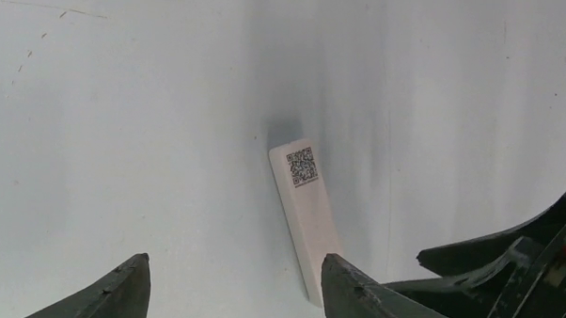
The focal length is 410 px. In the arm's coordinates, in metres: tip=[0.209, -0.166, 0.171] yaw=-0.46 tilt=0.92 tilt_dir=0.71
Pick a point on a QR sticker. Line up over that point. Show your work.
QR sticker: at (300, 158)
Where the gripper would land: (136, 232)
Gap right in the image: about 0.134 m
Gap up in the image: about 0.058 m
Image right, in the arm's axes = (cos(yaw), sin(yaw)) = (cos(-0.46), sin(-0.46)) = (0.896, -0.444)
Image up, in the arm's axes = (-sin(yaw), cos(yaw)) = (0.444, 0.896)
Move = gap right * image right + gap up * image up = 0.134 * (0.896, -0.444) + 0.058 * (0.444, 0.896) = (0.146, -0.008) m
Goal = tip + move = (0.209, -0.166) + (0.146, -0.008) = (0.355, -0.174) m
Distance to move = sqrt(0.146^2 + (-0.008)^2) = 0.146 m
Lined up before moving (within 0.02 m)? 0.146 >= 0.02, so no
